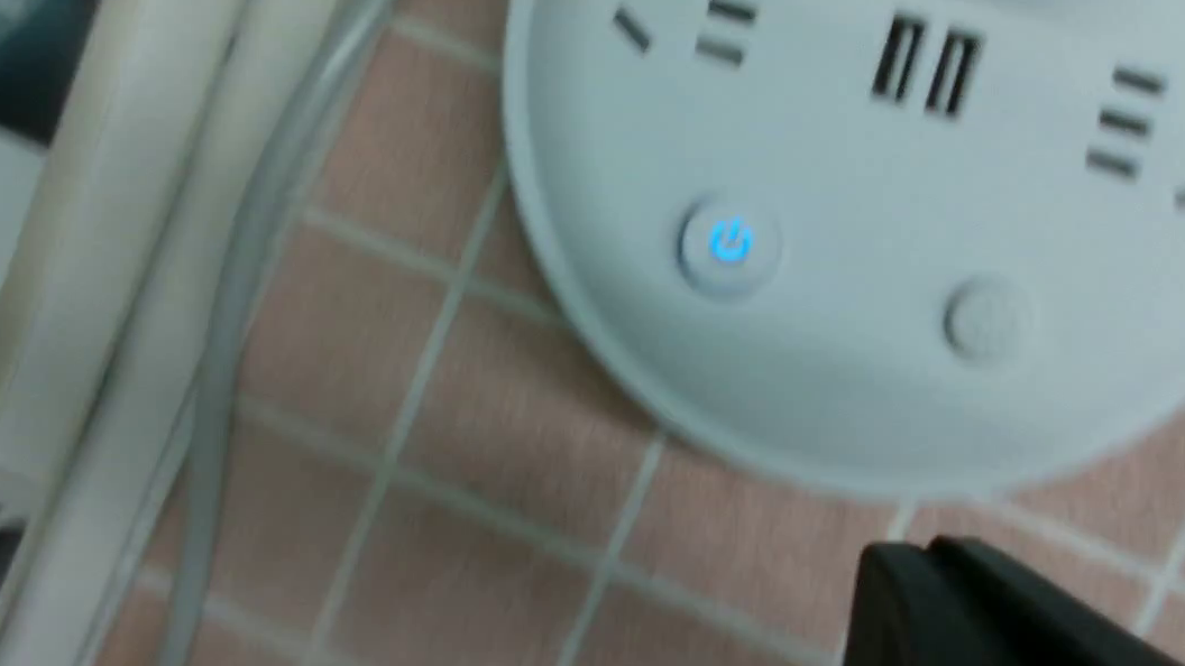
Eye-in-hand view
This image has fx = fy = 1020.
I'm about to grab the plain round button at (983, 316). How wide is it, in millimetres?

14

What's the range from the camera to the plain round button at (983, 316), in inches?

6.5

